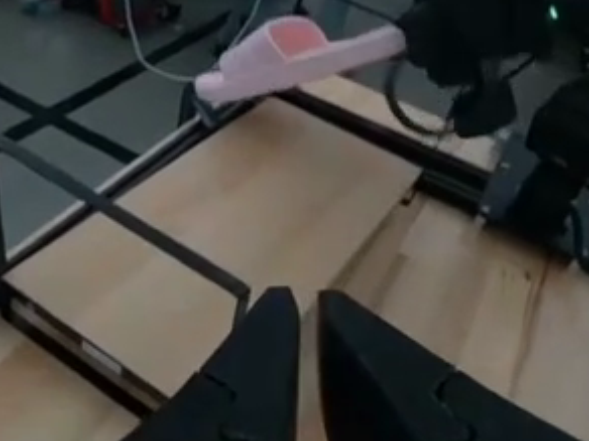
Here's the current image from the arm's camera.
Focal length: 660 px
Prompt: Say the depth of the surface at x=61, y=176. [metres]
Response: 0.379

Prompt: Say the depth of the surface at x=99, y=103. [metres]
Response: 2.304

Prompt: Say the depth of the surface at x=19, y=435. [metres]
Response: 0.438

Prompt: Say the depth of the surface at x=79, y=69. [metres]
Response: 2.443

